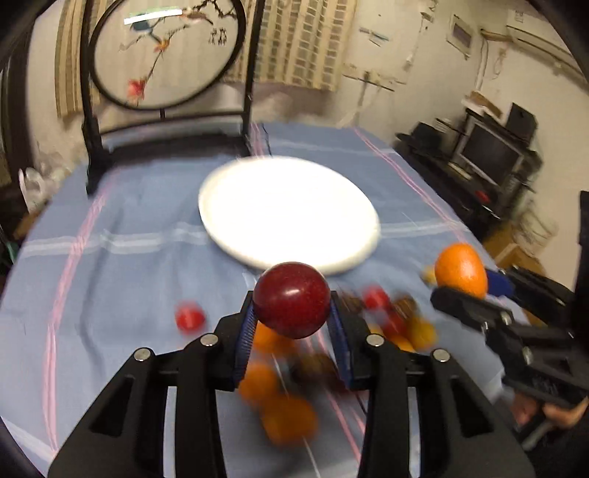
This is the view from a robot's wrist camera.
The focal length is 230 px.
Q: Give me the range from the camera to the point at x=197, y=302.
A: 0.220 m.
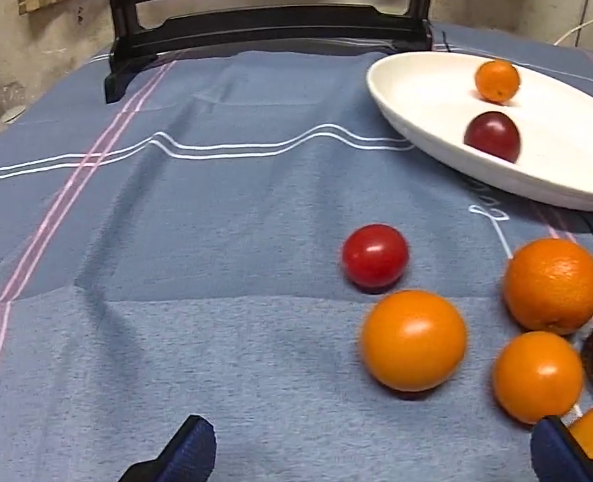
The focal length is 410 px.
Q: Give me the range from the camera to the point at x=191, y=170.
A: 0.262 m.
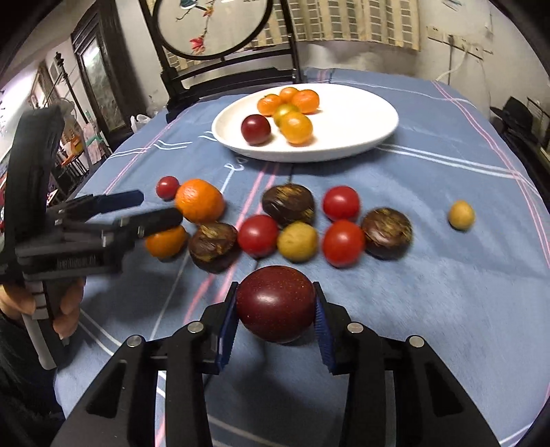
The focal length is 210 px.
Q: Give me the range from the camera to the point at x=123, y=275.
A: 0.174 m.
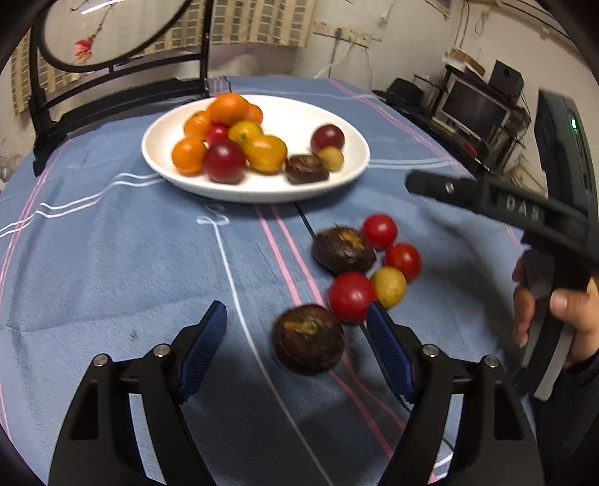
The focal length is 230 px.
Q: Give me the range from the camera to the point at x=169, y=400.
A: 0.048 m.
